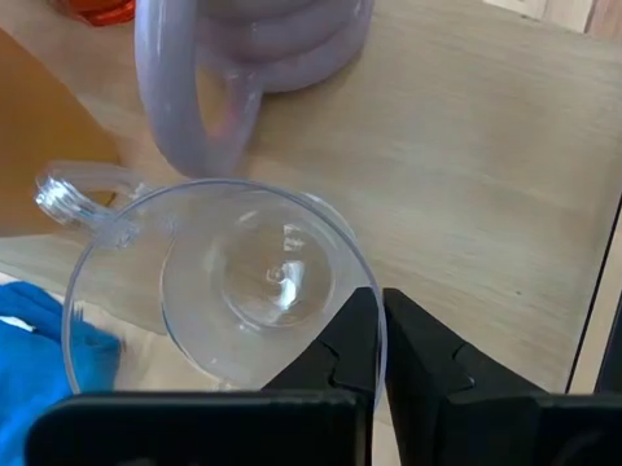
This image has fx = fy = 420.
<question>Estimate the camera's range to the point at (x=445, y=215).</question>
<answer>0.182 m.</answer>
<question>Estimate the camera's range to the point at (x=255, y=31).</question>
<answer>0.143 m.</answer>
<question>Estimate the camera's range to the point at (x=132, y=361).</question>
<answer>0.331 m.</answer>
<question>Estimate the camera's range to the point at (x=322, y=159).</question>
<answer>0.191 m.</answer>
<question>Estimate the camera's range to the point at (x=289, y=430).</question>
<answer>0.035 m.</answer>
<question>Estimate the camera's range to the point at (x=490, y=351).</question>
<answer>0.171 m.</answer>
